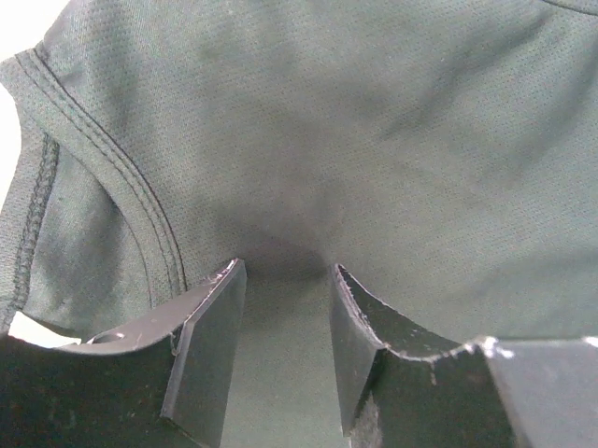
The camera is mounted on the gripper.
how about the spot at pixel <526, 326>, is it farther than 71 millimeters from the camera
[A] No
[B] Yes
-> B
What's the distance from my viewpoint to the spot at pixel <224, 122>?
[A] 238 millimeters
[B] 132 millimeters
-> B
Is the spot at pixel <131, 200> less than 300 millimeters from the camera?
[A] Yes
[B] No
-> A
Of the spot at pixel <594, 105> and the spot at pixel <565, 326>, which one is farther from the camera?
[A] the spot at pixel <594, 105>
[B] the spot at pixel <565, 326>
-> B
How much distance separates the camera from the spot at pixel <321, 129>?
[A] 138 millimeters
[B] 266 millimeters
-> A
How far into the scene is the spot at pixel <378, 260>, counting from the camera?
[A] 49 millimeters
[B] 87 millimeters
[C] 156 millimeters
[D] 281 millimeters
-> C
